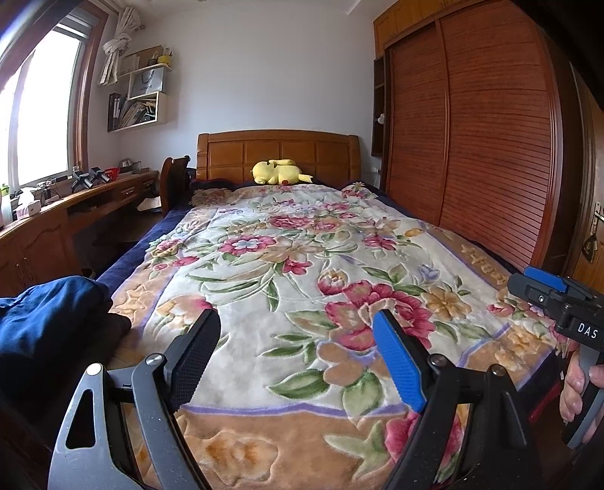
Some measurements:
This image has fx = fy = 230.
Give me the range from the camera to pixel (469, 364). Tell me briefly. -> It's 32.4 centimeters away.
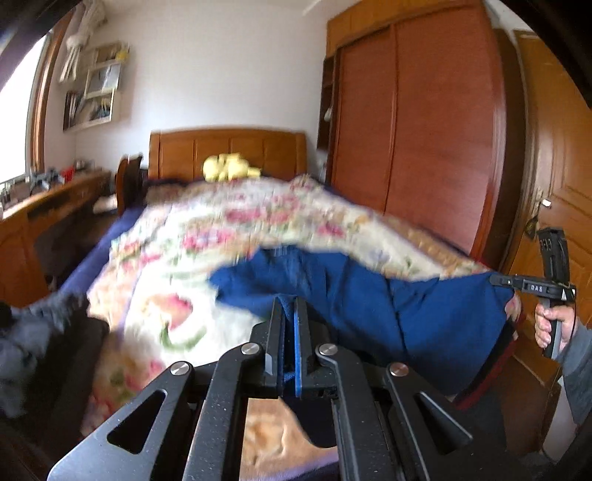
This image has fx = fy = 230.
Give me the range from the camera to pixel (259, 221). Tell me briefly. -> It's 104.8 centimeters away.
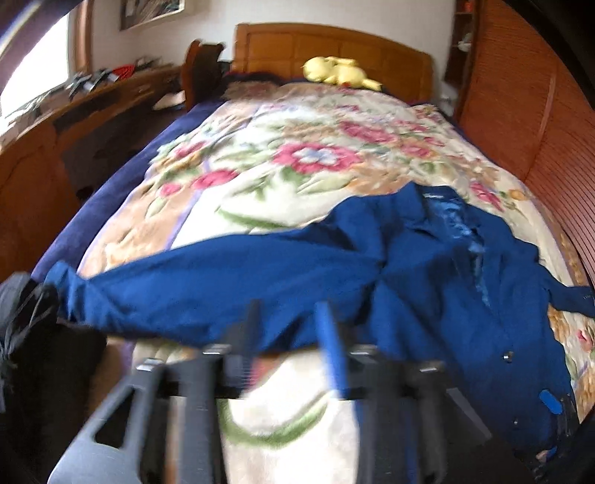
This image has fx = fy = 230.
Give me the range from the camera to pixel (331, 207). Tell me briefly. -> It's 36.1 centimeters away.
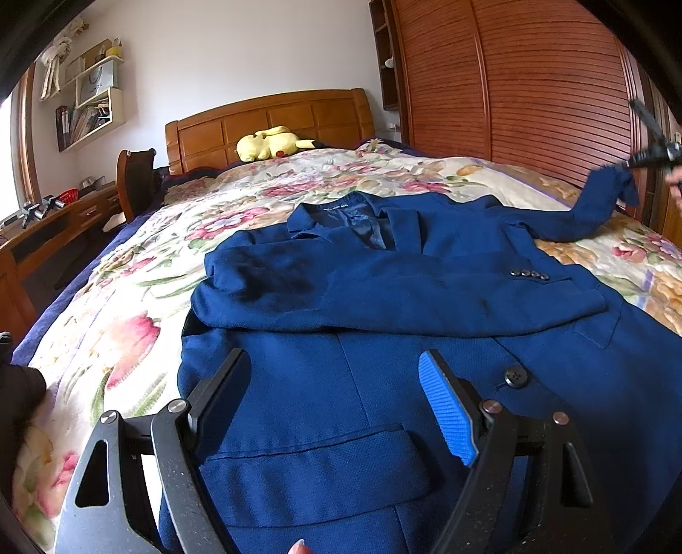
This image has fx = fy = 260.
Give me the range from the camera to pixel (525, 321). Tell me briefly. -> It's 18.1 centimeters away.
